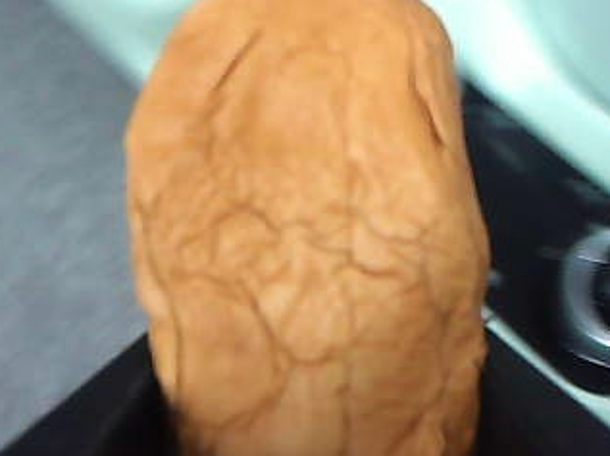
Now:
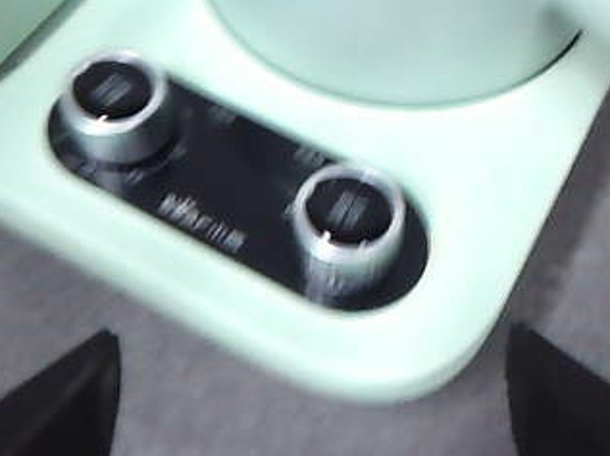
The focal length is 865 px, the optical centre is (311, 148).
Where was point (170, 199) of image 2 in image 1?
hidden
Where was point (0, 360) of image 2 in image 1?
hidden
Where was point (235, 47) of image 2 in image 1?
[531, 37]
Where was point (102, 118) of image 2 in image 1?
hidden
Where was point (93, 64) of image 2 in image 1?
hidden
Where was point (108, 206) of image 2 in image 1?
hidden
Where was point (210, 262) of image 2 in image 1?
hidden
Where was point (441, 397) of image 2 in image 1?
out of view
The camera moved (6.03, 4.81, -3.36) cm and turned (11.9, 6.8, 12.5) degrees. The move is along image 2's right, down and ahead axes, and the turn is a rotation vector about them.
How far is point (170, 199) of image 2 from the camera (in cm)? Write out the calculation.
In image 1: hidden, so can't triangulate
Depth by eye ≈ 27.6 cm
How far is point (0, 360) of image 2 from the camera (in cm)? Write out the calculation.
In image 1: hidden, so can't triangulate
Depth by eye ≈ 30.3 cm
